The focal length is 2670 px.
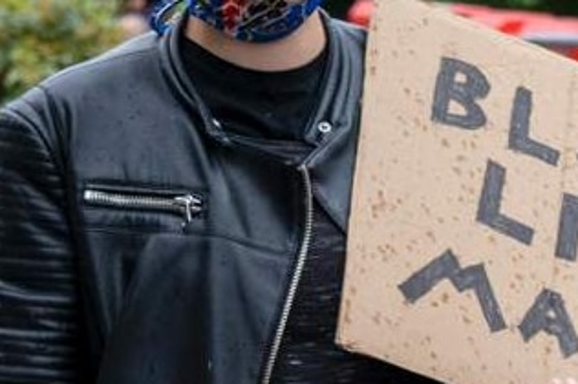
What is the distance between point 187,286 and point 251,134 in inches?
7.2

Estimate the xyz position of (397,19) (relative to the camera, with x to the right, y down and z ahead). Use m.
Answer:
(0.12, -0.19, 2.91)

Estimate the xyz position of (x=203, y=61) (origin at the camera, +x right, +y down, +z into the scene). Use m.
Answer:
(-0.09, -0.14, 2.89)

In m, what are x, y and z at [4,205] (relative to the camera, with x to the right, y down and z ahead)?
(-0.30, 0.01, 2.85)

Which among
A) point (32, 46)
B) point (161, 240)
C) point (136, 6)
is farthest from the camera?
point (136, 6)

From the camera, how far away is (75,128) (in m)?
2.84

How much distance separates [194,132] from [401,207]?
23cm

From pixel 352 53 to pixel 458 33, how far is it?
126mm

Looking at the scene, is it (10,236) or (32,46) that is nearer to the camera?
(10,236)

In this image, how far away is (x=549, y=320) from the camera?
2.85m

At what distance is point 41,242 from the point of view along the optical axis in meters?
2.82

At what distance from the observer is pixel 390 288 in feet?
9.13

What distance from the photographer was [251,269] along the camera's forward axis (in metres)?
2.79

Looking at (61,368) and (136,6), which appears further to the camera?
(136,6)

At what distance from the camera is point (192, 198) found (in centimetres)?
281

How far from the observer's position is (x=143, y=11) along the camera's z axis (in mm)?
13500

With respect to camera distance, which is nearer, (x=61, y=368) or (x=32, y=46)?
(x=61, y=368)

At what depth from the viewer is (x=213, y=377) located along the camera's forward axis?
2.77 metres

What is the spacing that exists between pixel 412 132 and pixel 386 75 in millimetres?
71

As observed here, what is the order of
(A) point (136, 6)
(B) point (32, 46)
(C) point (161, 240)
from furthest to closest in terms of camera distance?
1. (A) point (136, 6)
2. (B) point (32, 46)
3. (C) point (161, 240)

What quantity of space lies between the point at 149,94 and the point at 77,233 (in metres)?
0.17

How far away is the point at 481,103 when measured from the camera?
2902mm

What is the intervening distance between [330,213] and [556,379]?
0.30 m
